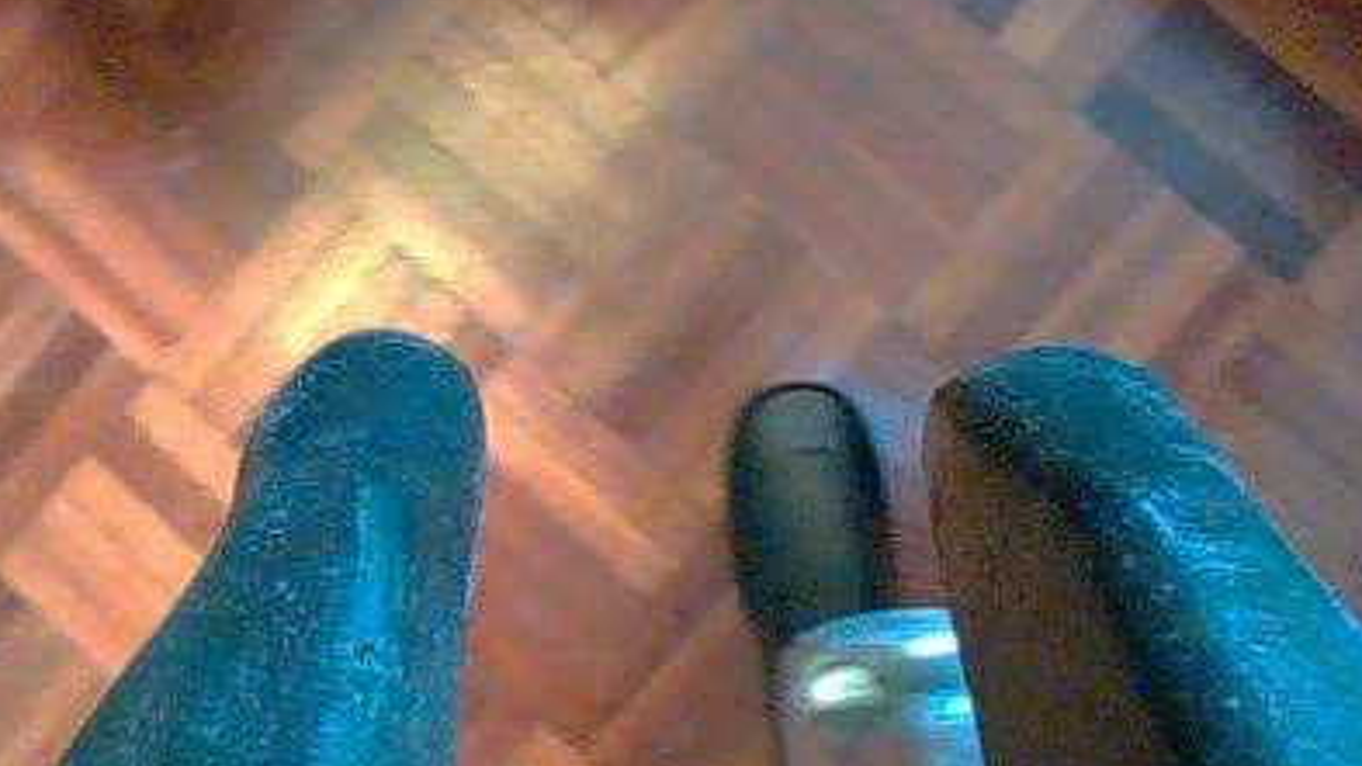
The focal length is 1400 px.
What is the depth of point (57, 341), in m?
0.68
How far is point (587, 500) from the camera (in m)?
0.66
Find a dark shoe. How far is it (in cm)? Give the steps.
Location: (809, 507)
Endpoints: (733, 525), (885, 506)
Apparent size = √((885 - 733)² + (525 - 506)²) = 153 px
Actual size ≈ 7.0 cm
Depth = focal length · actual size / apparent size = 1400 · 7.0 / 153 = 64.1 cm
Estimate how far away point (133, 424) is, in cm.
67.8
